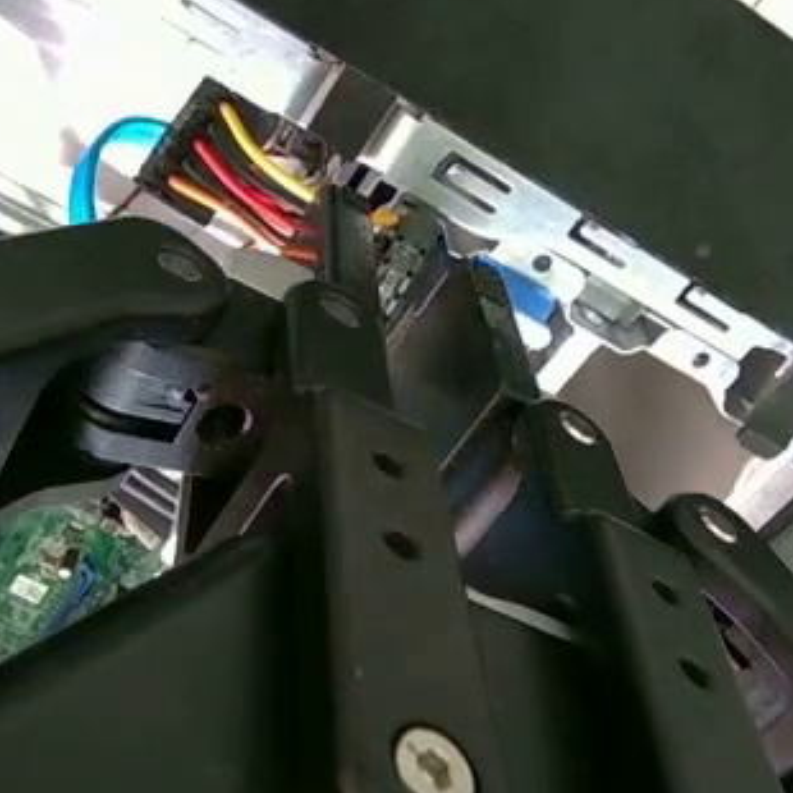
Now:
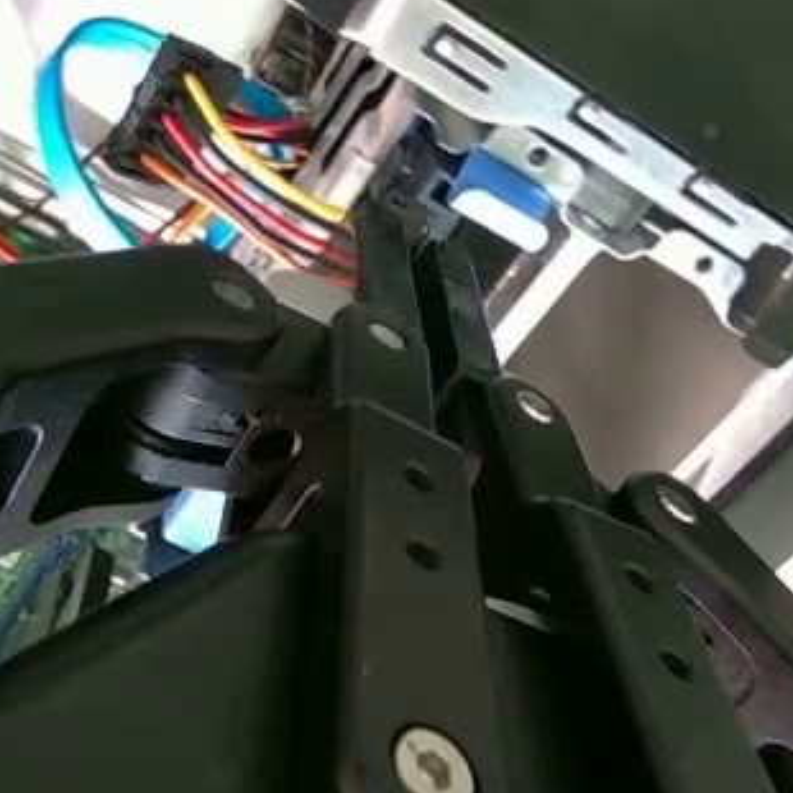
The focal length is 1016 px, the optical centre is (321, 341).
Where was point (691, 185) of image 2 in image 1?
[687, 295]
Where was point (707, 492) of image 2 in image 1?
hidden
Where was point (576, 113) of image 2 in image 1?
[577, 232]
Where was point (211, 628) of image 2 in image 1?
on the gripper
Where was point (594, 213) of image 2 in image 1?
[597, 307]
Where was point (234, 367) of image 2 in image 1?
moved
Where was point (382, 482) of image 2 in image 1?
on the gripper
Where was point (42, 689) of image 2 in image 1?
on the gripper
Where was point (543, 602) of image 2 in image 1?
on the gripper
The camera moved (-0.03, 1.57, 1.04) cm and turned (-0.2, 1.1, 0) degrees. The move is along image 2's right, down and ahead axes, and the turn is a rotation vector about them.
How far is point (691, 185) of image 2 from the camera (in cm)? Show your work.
In image 1: (687, 295)
Lens distortion: small
With the camera's turn undone = (687, 295) rotated by (0.2, -1.1, 0) degrees = (665, 292)
Shift in y = 292 - 185 = 107 px
Pixels from centre = 292 - 341 = -49 px
Depth = (focal length * move down - pixels from centre * move ahead) / shift = (1016 * 1.57 - (-49) * 1.04) / 107 = (1595.12 - (-50.96)) / 107 = 1646.08 / 107 = 15.4 cm
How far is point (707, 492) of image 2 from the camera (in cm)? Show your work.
In image 1: hidden, so can't triangulate
Depth ≈ 18.4 cm
